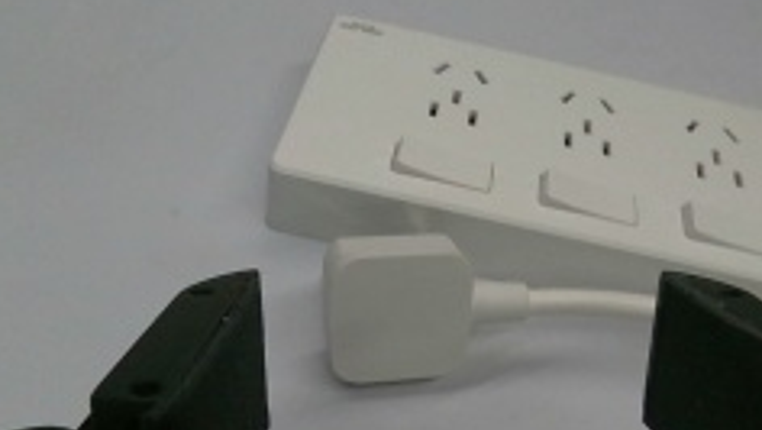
**Question:** If a card slides sideways across the lens and the plug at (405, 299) is still visible after the power strip is hidden, which side did the card come from, right or left?
**Answer:** right

**Question:** Looking at this photo, which side of the power strip holds the plug, left or right?
**Answer:** left

